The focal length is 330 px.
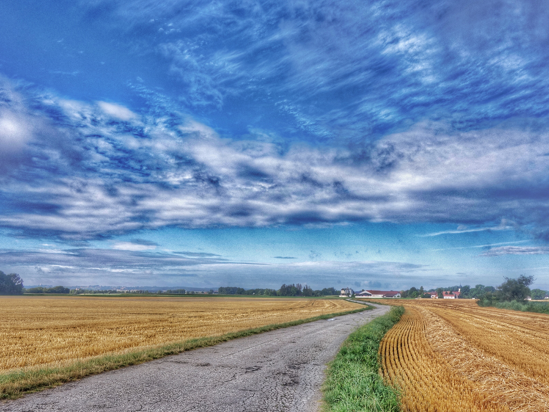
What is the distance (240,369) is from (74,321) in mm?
26495

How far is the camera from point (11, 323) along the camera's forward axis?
93.1ft

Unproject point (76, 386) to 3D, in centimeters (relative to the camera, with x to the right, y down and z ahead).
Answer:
(-535, 490, 890)

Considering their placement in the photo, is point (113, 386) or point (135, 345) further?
point (135, 345)

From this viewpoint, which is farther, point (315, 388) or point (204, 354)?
point (204, 354)

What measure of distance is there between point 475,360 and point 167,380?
1194 centimetres

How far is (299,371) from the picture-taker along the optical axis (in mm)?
11491

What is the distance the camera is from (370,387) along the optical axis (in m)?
8.62

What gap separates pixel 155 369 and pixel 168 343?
18.3 ft

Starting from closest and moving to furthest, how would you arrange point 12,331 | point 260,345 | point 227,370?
point 227,370 < point 260,345 < point 12,331

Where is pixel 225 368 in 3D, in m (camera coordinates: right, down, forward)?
(-1.69, 5.71, 11.46)

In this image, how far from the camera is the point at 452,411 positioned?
7.64 meters

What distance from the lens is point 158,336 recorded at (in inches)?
793

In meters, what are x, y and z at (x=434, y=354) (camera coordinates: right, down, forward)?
(7.46, 6.91, 15.02)

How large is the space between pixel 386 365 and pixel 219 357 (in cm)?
667

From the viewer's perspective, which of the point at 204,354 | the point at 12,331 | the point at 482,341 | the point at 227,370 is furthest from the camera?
the point at 12,331

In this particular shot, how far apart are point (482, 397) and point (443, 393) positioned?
1.01 m

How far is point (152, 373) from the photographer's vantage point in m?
10.5

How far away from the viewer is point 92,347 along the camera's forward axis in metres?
15.7

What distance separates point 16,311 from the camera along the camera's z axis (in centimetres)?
4298

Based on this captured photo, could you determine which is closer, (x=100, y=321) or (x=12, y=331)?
(x=12, y=331)

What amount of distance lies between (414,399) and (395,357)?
655 cm

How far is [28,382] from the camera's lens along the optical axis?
8.88m
